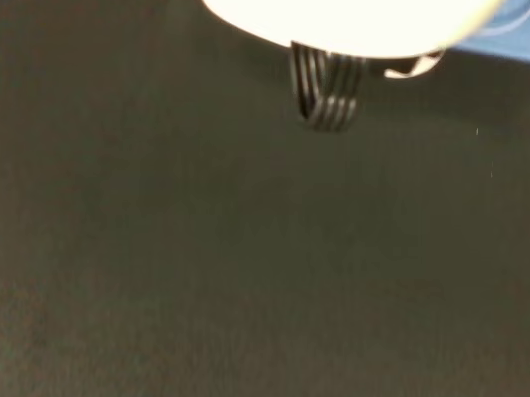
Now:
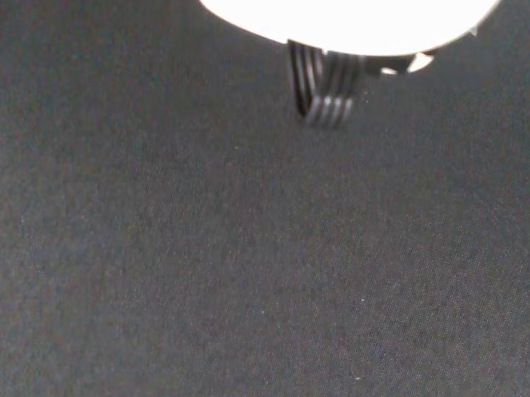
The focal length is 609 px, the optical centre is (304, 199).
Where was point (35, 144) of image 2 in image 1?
[113, 287]
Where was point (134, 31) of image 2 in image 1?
[190, 200]
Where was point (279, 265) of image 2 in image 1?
[303, 378]
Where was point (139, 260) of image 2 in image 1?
[190, 378]
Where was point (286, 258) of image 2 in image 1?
[308, 371]
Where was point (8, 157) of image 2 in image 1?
[91, 298]
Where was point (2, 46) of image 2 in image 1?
[92, 215]
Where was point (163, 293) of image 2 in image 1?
out of view
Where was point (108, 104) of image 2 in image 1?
[169, 254]
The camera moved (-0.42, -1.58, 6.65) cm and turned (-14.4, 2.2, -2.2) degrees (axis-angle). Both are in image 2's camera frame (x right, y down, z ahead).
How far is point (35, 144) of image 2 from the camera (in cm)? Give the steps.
In image 1: (113, 287)
Lens distortion: small
Without the rotation = (113, 287) rotated by (14.4, -2.2, 2.2) degrees = (87, 125)
Disparity in x = 87 - 35 = 52 px
Pixels from centre = 87 - 304 = -217 px
Depth = (focal length * move right - pixels from centre * move ahead) / disparity = (609 * (-0.42) - (-217) * 6.65) / 52 = (-255.78 - (-1443.05)) / 52 = 1187.27 / 52 = 22.8 cm
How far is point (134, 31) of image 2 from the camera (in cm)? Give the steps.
In image 1: (190, 200)
Lens distortion: small
Without the rotation = (190, 200) rotated by (14.4, -2.2, 2.2) degrees = (164, 38)
Disparity in x = 164 - 134 = 30 px
Pixels from centre = 164 - 304 = -140 px
Depth = (focal length * move right - pixels from centre * move ahead) / disparity = (609 * (-0.42) - (-140) * 6.65) / 30 = (-255.78 - (-931)) / 30 = 675.22 / 30 = 22.5 cm
